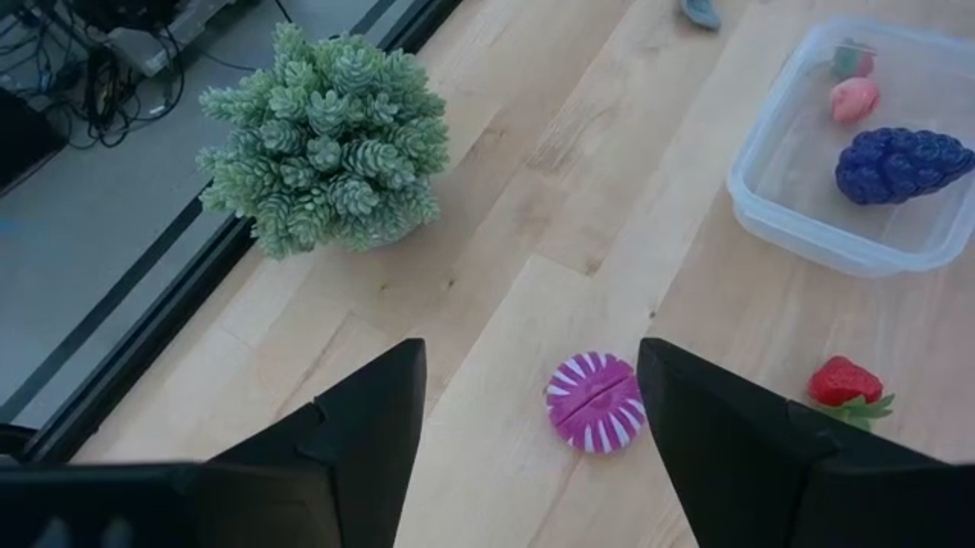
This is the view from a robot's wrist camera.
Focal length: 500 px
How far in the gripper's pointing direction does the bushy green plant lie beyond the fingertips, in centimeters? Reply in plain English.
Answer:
17.2 cm more.
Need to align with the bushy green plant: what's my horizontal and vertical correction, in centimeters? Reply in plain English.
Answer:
Shift 10.0 cm to the left and 2.2 cm up.
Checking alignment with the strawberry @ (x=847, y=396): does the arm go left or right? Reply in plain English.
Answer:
Pretty sure it's right.
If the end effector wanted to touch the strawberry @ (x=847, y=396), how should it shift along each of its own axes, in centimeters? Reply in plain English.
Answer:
The TCP reaches the strawberry @ (x=847, y=396) after a tool-frame translation of 17.5 cm to the right, 8.9 cm down and 12.1 cm forward.
